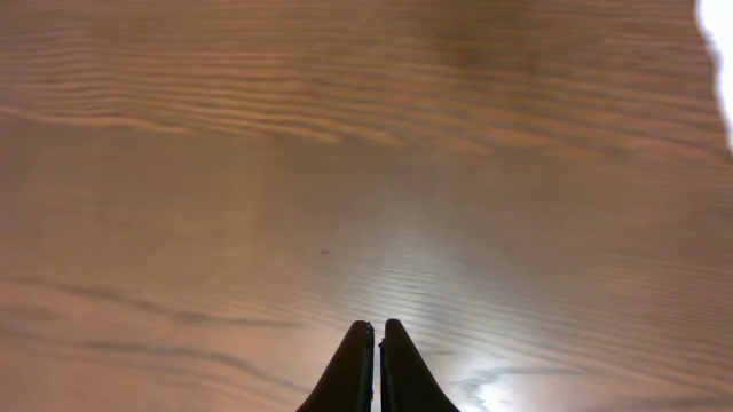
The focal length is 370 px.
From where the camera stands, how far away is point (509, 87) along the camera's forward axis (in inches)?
12.28

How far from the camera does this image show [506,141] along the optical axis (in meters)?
0.316

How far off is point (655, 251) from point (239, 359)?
39.7cm

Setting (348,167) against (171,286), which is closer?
(348,167)

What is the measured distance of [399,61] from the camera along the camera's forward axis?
32.9cm

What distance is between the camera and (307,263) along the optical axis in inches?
14.25

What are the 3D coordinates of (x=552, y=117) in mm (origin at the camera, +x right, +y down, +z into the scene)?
(151, -74, 307)

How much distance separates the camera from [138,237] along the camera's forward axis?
1.317 ft

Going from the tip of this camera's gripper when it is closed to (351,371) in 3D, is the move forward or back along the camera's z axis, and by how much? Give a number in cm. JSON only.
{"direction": "back", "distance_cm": 2.8}

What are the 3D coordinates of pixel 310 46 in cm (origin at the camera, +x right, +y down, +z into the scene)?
(-5.5, -14.9, 34.5)

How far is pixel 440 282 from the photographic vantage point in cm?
33.6

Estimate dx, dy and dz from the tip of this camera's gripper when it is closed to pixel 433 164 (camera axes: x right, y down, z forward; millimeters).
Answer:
(57, -71, 235)

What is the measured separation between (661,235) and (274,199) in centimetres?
33.7

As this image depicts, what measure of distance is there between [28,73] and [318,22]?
0.348 meters

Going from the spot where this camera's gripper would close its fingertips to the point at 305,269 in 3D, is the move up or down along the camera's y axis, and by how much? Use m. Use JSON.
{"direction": "down", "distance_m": 0.028}

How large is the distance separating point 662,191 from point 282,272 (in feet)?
1.109

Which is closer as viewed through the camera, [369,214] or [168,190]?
[369,214]

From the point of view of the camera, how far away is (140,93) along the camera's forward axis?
38.7 centimetres

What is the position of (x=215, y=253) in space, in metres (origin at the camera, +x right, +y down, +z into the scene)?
(-0.159, 0.048, 0.382)

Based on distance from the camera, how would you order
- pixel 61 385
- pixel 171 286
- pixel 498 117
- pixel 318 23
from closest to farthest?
pixel 498 117 → pixel 318 23 → pixel 171 286 → pixel 61 385

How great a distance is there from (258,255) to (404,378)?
0.330 m

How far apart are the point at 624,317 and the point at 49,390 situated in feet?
2.062

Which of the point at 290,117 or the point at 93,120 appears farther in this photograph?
the point at 93,120

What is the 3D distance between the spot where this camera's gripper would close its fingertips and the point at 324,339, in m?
0.289

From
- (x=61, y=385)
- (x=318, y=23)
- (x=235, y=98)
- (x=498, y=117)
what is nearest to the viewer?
(x=498, y=117)

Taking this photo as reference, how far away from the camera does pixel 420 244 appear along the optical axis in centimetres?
33.7

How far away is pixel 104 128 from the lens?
1.312 feet
